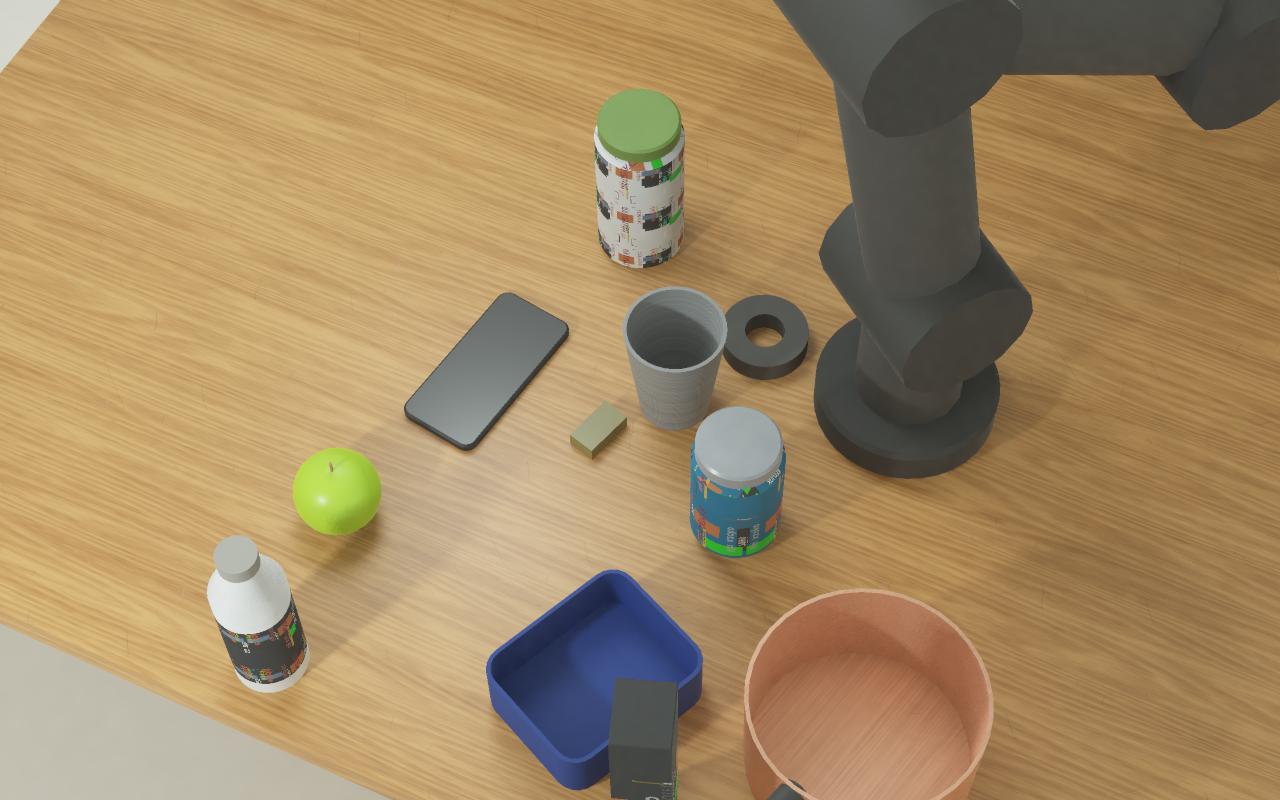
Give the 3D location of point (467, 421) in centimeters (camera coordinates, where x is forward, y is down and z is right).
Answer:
(169.3, 1.7, -13.6)

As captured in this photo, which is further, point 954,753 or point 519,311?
point 519,311

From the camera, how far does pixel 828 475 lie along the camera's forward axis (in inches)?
65.82

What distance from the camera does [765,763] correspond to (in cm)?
144.4

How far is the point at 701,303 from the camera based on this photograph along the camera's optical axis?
64.89 inches

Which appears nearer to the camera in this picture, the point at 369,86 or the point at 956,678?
the point at 956,678

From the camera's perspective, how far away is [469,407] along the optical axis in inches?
66.92

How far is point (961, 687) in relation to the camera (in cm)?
152.9

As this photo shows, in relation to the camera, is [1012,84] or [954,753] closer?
[954,753]

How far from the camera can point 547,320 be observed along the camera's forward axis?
68.69 inches

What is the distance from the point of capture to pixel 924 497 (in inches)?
65.36

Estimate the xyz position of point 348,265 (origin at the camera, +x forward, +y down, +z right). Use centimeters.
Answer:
(178.7, -11.2, -24.3)

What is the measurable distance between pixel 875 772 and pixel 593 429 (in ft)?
1.15

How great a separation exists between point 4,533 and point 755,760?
0.61 metres

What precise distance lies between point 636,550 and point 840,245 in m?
0.28

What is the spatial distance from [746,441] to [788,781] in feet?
0.84

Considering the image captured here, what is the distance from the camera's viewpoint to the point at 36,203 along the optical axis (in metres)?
1.83

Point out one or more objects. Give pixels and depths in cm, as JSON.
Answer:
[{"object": "jar", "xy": [737, 482], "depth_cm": 153.8}]
